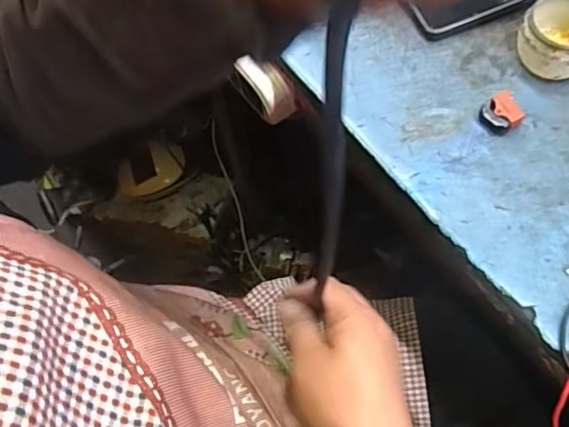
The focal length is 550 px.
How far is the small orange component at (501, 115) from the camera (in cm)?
42.4
